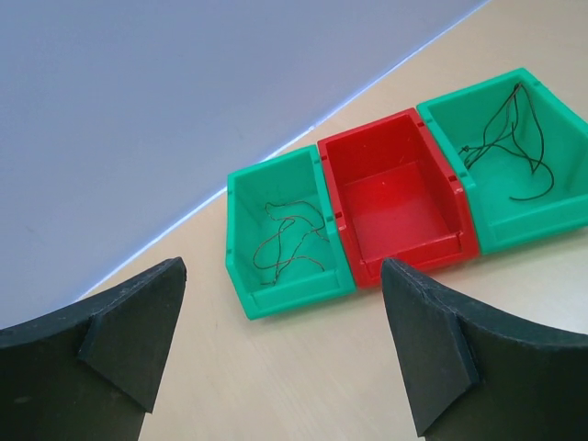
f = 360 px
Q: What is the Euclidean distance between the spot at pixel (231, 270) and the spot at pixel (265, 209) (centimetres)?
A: That's roughly 13.6 centimetres.
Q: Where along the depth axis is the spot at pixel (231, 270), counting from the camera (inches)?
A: 14.5 inches, roughly.
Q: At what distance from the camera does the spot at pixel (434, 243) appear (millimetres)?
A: Estimated at 338 millimetres.
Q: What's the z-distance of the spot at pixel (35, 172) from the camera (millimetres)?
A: That's 426 millimetres.
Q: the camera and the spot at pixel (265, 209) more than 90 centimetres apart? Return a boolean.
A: false
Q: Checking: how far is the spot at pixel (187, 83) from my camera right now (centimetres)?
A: About 45.8 centimetres.
